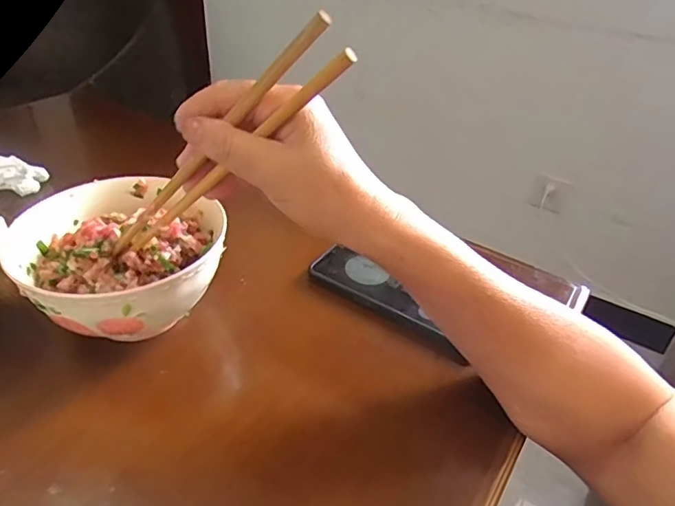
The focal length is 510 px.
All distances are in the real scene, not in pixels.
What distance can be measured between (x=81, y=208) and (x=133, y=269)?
9.7 cm

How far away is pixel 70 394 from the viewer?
0.35 meters

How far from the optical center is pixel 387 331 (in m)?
0.40

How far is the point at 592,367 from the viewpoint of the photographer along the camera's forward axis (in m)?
0.31

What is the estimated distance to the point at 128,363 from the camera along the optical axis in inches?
14.67

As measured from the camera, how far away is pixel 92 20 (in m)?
1.56

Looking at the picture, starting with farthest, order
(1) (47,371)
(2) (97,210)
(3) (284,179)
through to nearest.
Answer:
(2) (97,210), (1) (47,371), (3) (284,179)

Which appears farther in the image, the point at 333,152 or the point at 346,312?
the point at 346,312

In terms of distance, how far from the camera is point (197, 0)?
1.59m

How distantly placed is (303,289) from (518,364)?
0.19 m

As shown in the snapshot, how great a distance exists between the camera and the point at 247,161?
274 millimetres

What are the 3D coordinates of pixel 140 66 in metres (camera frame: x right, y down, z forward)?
(-0.653, -0.619, 1.678)

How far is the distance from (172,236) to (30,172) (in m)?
0.29

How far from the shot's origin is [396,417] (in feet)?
1.14

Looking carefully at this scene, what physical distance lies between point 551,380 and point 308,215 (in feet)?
0.59

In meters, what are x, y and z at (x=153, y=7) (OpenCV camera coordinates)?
(-0.574, -0.767, 1.578)

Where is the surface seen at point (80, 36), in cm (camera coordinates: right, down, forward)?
(-80.4, -67.8, 158.0)

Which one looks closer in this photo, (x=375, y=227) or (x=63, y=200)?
(x=375, y=227)

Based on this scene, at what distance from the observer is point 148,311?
33.0 centimetres

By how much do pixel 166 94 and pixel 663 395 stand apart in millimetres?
1756

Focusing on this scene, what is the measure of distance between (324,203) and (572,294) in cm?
30.7

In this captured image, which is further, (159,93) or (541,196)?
(159,93)

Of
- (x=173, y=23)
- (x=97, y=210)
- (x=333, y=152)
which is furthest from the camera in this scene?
(x=173, y=23)
